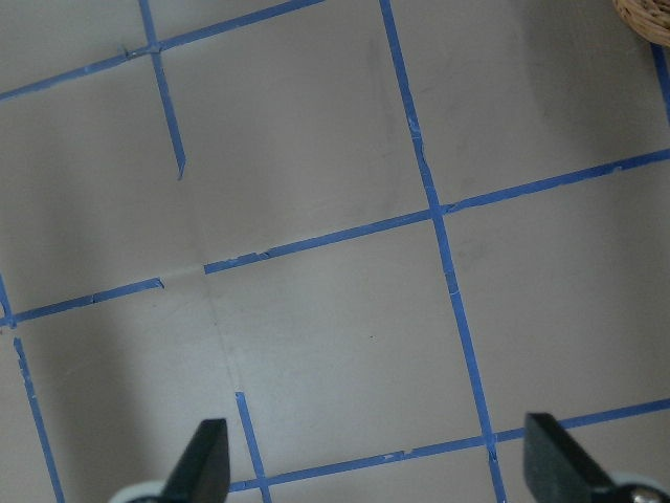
Q1. Which is at less depth: point x=173, y=479 or point x=106, y=406?
(A) point x=173, y=479
(B) point x=106, y=406
A1. A

Q2. What distance is point x=354, y=292 from the camera at?
(A) 50.2 cm
(B) 101.2 cm
(C) 204.1 cm
(D) 411.5 cm
A2. A

Q3. How far away does point x=68, y=465 sit from the point where this was shot?
(A) 55.1 cm
(B) 5.2 cm
(C) 11.4 cm
(D) 25.1 cm
A3. A

Q4. Along the viewing direction, how far away is point x=150, y=168?
(A) 15.7 cm
(B) 28.5 cm
(C) 51.7 cm
A4. C

